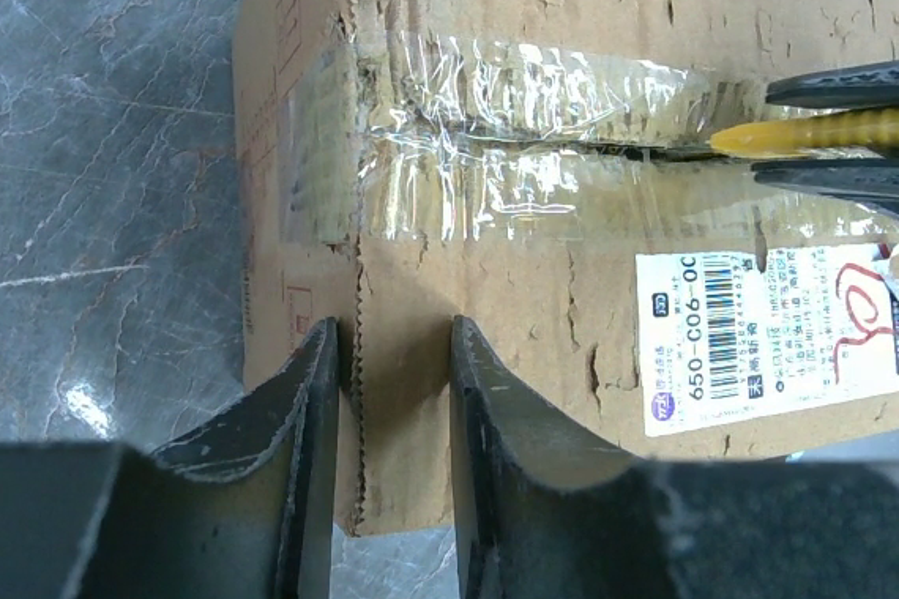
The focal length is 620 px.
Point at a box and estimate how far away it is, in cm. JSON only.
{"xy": [448, 32], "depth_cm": 14.5}
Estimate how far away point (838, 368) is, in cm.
19.8
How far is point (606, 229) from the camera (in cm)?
16.4
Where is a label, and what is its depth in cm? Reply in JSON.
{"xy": [743, 344], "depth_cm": 18.1}
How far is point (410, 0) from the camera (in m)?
0.14
